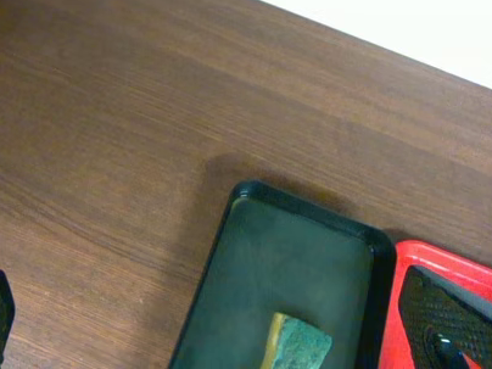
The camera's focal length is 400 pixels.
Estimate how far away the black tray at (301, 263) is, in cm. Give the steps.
Real size ≈ 19.0 cm
Opposite edges: (204, 270), (382, 334)
Size in the image = √((382 - 204)² + (334 - 270)²) = 189 px
Depth = focal length × real size / size in the image = 400 × 19.0 / 189 = 40.2 cm
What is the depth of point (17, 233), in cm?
41.5
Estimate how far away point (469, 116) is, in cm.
56.2
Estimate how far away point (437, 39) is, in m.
0.553
